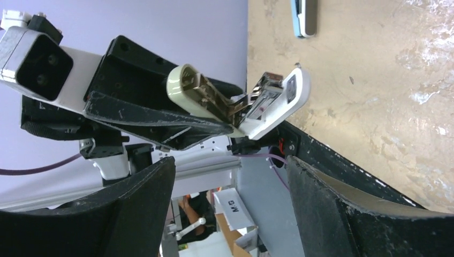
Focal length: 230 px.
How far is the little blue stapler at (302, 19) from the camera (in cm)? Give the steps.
Actual size ~ 4.6 cm
Opposite edges: (293, 19), (317, 19)
Size in the image = 317 - 293 = 24 px
Distance from the camera = focal length * actual size / size in the image = 230 * 4.6 / 24 = 44.1 cm
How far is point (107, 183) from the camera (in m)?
0.508
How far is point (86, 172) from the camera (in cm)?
78.9
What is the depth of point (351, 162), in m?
0.417
